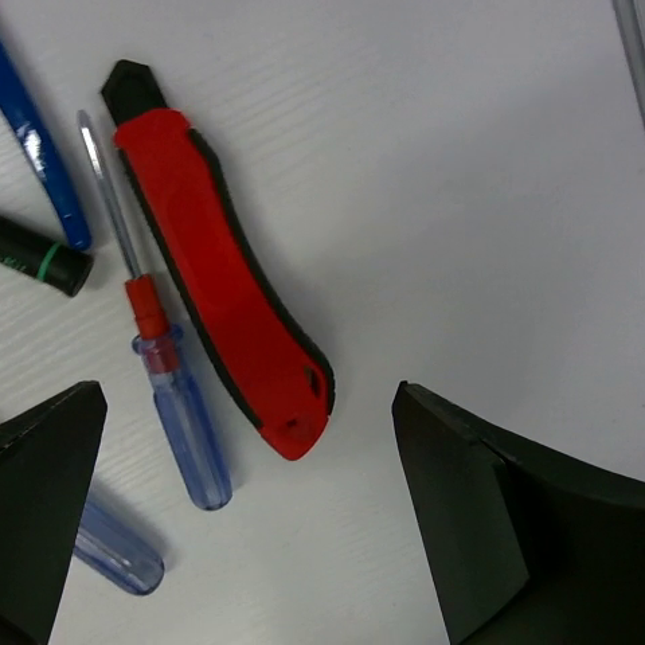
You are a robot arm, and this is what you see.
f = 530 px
[request] To shove the red cutter at (225, 268) toward the middle of the image, which side of it do you press on, right or left?
A) left B) right
[reply] A)
[request] Is less or more of the red cutter at (225, 268) found on the photo's right half than on its left half?
A) more B) less
[reply] B)
[request] When a scanner sweeps this picture from top to bottom, does it reach the red cutter at (225, 268) later than the blue-handled screwdriver at (176, 405)?
A) yes B) no
[reply] B)
